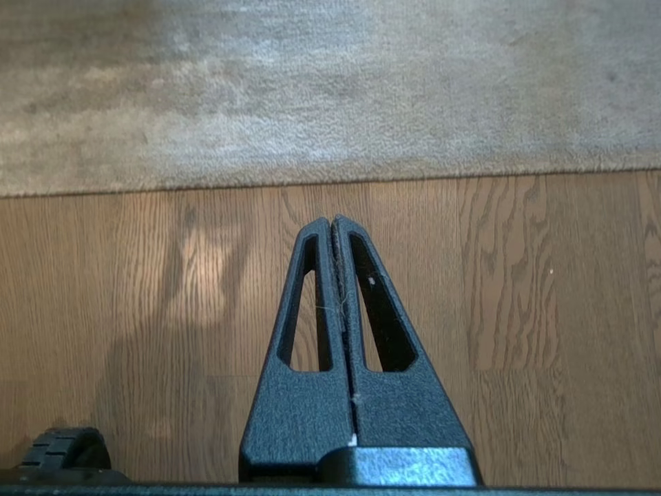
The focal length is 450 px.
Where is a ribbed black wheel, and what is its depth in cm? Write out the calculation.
Location: (65, 448)
Edges: (30, 449), (106, 448)
Span in pixels = sqrt((106 - 30)**2 + (449 - 448)**2) = 76 px
Real span ~ 9.3 cm
Distance = focal length * real span / span in pixels = 450 * 9.3 / 76 = 55.1 cm
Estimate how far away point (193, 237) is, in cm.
64.9
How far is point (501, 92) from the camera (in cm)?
63.7
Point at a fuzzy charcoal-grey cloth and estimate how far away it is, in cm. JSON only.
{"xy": [139, 94], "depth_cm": 66.3}
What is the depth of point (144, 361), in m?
0.637
